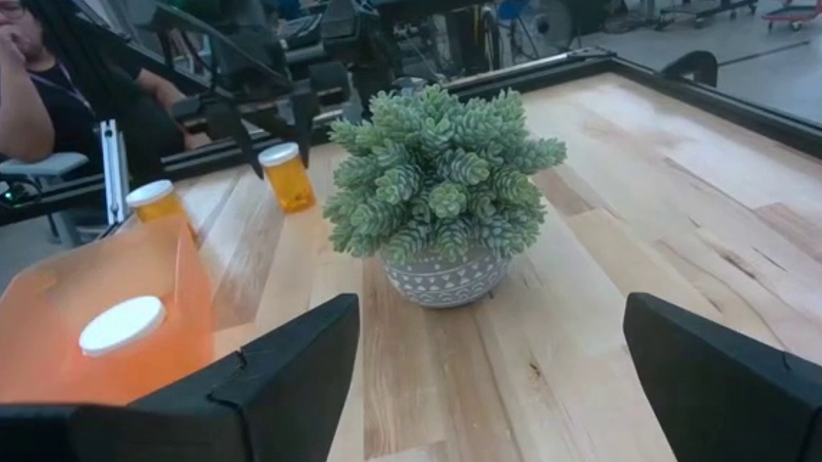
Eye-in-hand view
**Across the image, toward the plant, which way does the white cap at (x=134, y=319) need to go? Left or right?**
Right.

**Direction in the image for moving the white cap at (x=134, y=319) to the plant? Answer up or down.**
Up.

